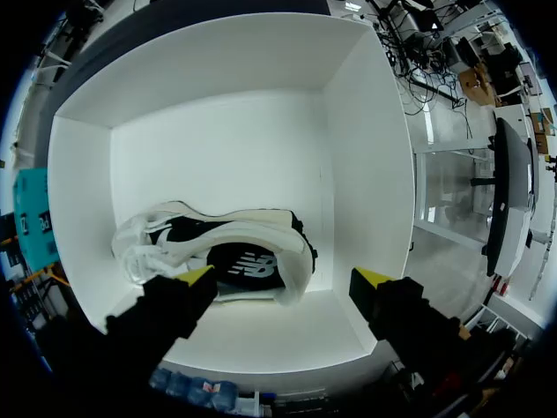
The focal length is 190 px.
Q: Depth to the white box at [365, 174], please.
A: The camera is 158 millimeters from the white box at [365, 174].
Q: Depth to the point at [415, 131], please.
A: The camera is 974 millimeters from the point at [415, 131].
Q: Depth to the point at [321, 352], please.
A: The camera is 143 millimeters from the point at [321, 352].
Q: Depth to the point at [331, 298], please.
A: The camera is 238 millimeters from the point at [331, 298].
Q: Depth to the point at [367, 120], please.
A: The camera is 134 millimeters from the point at [367, 120].
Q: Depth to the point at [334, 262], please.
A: The camera is 250 millimeters from the point at [334, 262].
